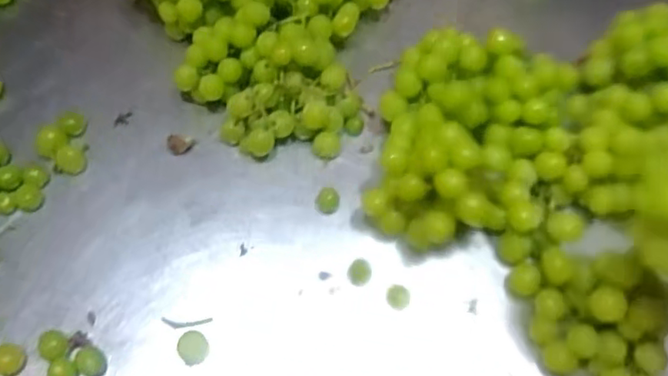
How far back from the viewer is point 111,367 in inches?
20.10

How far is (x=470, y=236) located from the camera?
556mm

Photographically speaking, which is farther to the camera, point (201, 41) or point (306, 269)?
point (201, 41)

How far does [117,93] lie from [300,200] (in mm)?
220

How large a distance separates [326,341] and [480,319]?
13.4 centimetres

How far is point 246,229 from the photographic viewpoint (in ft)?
1.853

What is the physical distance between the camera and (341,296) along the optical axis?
541 mm

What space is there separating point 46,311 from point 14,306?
28 mm

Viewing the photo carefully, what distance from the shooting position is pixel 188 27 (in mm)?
631

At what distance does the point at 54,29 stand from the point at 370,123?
1.150 ft

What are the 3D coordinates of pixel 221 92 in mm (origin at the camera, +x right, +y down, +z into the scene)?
(-111, -94, 597)

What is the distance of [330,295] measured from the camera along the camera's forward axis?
0.540m

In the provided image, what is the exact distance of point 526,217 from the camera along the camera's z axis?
20.37 inches

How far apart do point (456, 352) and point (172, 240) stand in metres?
0.268

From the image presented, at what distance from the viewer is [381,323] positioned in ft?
1.758

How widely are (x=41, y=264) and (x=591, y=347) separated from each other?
0.469m

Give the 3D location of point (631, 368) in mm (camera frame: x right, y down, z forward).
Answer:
(232, 140, 485)

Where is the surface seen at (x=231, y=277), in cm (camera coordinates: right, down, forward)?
(-9.1, 7.8, 54.8)

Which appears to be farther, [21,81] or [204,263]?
[21,81]

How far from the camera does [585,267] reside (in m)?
0.507
